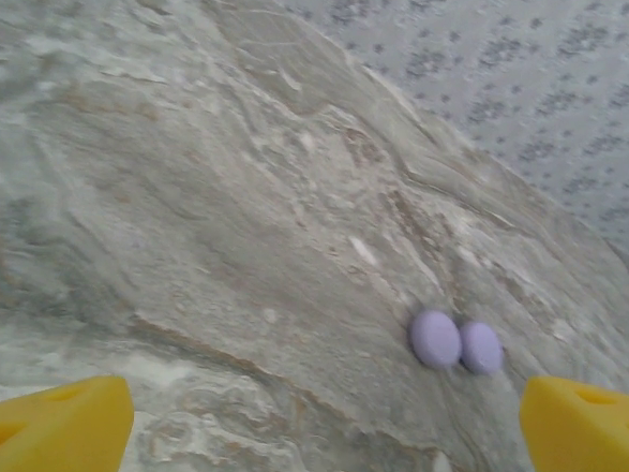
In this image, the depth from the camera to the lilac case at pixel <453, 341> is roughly 35.5 centimeters.
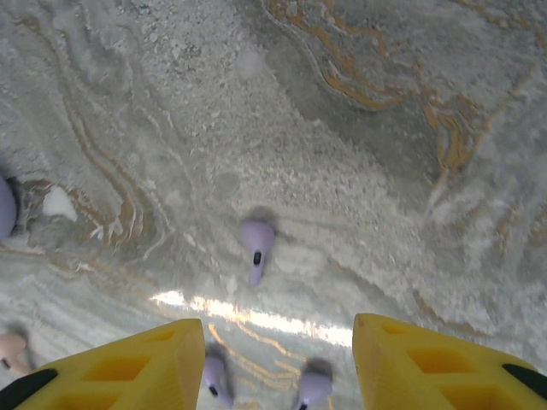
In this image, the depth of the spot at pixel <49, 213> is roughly 18.3 centimeters.
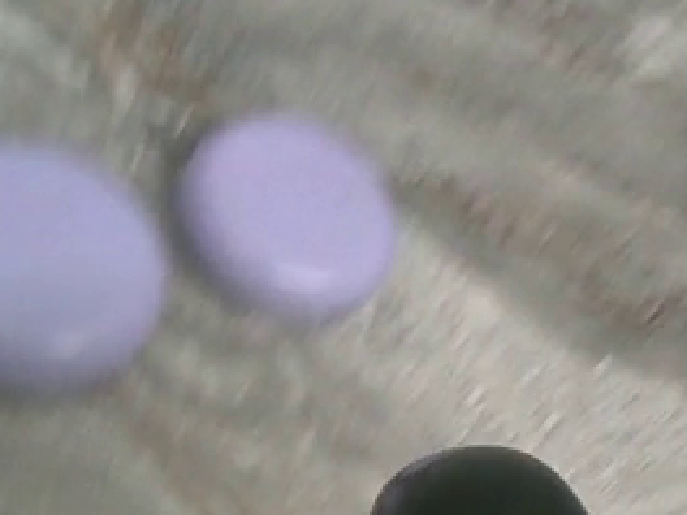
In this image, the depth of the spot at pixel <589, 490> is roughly 25.1 centimeters.
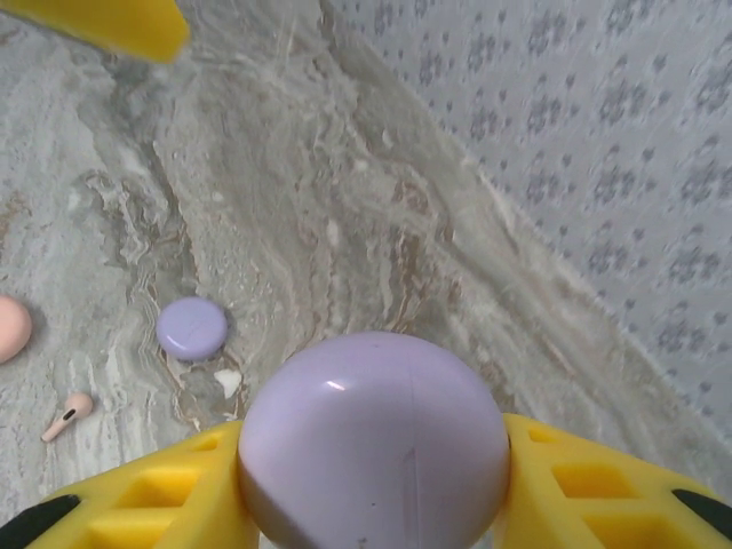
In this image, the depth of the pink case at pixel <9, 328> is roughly 28.4 centimeters.
